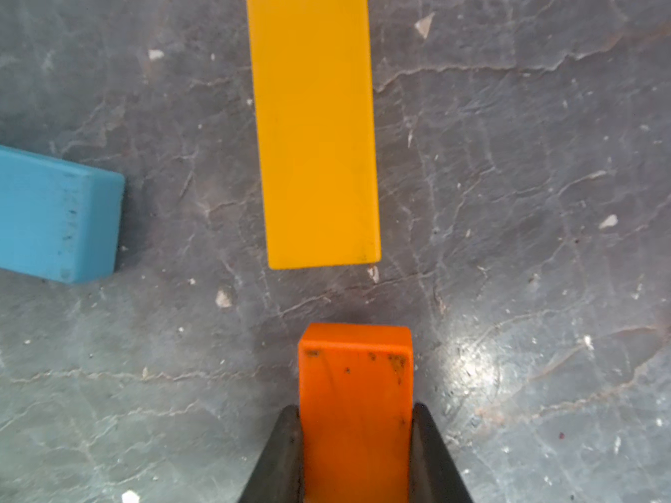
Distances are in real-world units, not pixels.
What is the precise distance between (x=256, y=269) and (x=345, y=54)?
6.2cm

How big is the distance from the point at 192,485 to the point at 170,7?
13.9 centimetres

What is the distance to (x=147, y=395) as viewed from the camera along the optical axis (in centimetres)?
11.4

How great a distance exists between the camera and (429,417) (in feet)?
0.285

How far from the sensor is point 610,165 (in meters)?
0.094

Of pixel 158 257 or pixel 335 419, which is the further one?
pixel 158 257

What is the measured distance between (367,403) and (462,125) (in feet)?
0.253

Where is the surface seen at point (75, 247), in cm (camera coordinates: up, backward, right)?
(0.1, -9.4, -6.8)

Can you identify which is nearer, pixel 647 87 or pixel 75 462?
pixel 647 87

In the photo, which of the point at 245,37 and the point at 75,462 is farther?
the point at 75,462

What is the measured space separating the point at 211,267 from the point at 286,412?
0.046 metres

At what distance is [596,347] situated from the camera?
3.95 inches

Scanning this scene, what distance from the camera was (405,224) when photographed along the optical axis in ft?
0.331

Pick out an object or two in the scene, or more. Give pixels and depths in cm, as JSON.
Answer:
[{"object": "yellow block", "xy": [313, 105], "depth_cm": 8.5}, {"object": "orange block", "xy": [355, 381], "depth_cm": 8.5}]

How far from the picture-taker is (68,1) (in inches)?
3.98

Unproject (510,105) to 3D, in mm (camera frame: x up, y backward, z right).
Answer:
(40, -94, 52)

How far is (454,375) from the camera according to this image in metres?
0.105

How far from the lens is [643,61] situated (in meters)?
0.090
